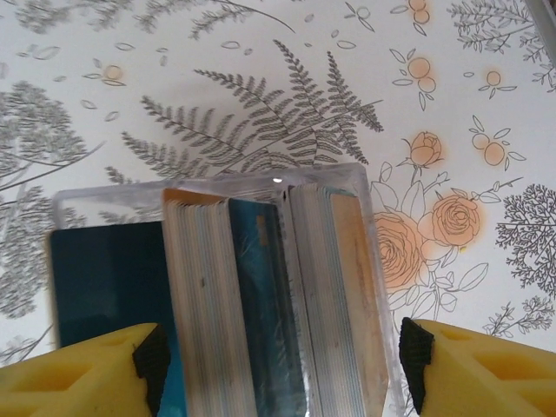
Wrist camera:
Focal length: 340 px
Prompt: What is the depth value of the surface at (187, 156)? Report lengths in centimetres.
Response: Approximately 16.3 centimetres.

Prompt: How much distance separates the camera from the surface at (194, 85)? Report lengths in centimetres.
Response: I'd say 16.7 centimetres.

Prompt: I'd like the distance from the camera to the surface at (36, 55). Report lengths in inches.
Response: About 6.3 inches.

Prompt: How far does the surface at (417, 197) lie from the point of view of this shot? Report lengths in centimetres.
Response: That's 17.4 centimetres.

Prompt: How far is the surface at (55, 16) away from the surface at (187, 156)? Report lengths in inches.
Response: Estimated: 3.7 inches.

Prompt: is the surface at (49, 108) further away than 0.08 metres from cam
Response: Yep

